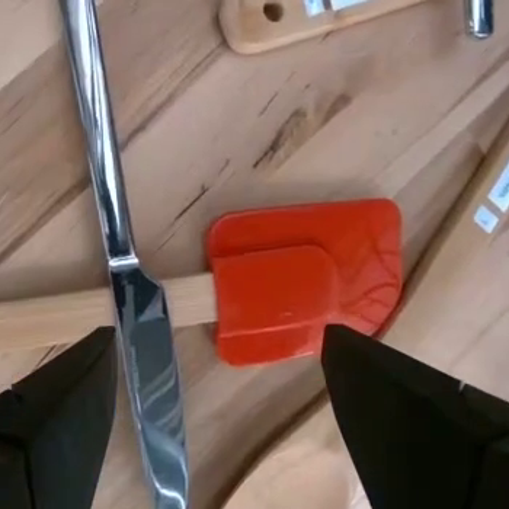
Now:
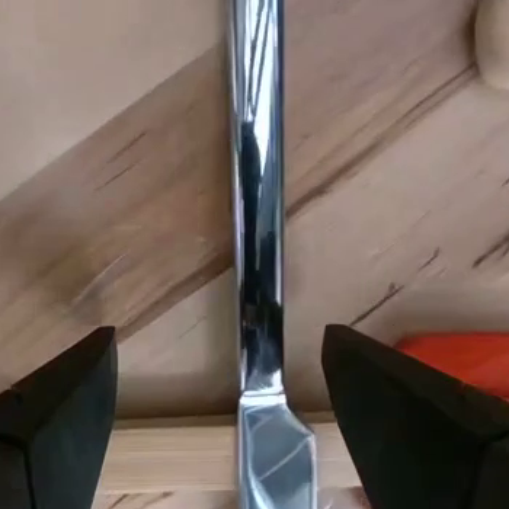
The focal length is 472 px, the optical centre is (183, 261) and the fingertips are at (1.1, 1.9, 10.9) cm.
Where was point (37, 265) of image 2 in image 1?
out of view
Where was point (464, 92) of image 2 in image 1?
[223, 57]
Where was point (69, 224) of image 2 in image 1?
out of view
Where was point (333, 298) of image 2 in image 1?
[164, 199]
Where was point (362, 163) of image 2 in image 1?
[165, 108]
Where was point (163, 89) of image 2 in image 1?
[27, 72]
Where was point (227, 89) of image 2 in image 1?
[70, 73]
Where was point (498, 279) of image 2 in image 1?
[271, 175]
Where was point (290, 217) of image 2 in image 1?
[125, 147]
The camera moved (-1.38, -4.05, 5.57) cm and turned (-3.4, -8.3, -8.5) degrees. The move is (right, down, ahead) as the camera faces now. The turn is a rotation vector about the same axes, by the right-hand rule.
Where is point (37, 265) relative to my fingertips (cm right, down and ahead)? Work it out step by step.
In image 1: out of view, so can't triangulate
Depth by eye ≈ 10.3 cm
Right of the camera = (x − centre x) × depth / focal length = (37 − 183) × 10.3 / 472 = -3.2 cm
Down from the camera = (y − centre y) × depth / focal length = (265 − 261) × 10.3 / 472 = 0.1 cm
Offset = (right, down, depth) − fingertips = (-3.2, 0.1, 10.3) − (1.1, 1.9, 10.9) = (-4.3, -1.8, -0.6) cm
Would closing now pinch that exact spot? no
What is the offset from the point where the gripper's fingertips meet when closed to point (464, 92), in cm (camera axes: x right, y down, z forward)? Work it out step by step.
In image 1: (223, 57)
Lens distortion: small
With the camera's turn undone = (223, 57) rotated by (3.4, 8.3, 8.5) degrees = (329, 30)
Shift in x = 329 − 464 = -135 px
Pixels from centre = 329 − 183 = 146 px
Depth = (focal length × move right − pixels from centre × move ahead) / shift = (472 × (-1.38) − 146 × 5.57) / (-135) = (-651.36 − 813.22) / (-135) = -1464.58 / (-135) = 10.8 cm
Right of the camera = (x − centre x) × depth / focal length = (464 − 183) × 10.8 / 472 = 6.4 cm
Down from the camera = (y − centre y) × depth / focal length = (92 − 261) × 10.8 / 472 = -3.9 cm
Offset = (right, down, depth) − fingertips = (6.4, -3.9, 10.8) − (1.1, 1.9, 10.9) = (5.3, -5.8, -0.1) cm
Would closing now pinch that exact spot? no
